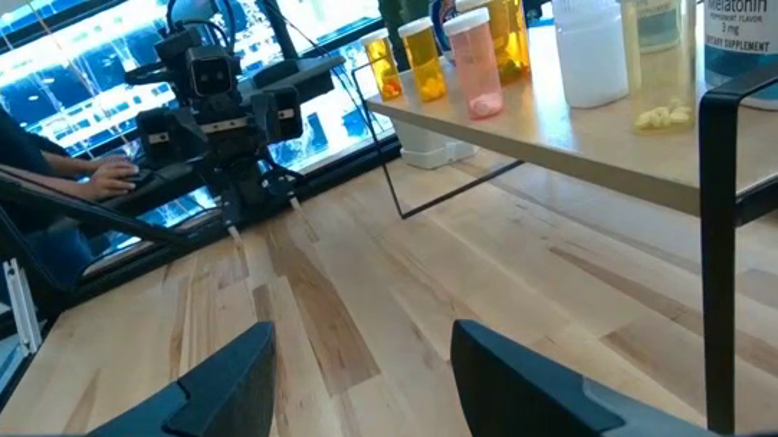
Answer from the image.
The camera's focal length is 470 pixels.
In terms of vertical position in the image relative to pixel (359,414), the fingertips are further up.
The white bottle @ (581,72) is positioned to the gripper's right.
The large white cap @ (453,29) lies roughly 23.9 cm from the fingertips.
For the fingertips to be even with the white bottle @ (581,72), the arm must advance 16.3 cm.
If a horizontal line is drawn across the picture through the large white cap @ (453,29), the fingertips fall below it.
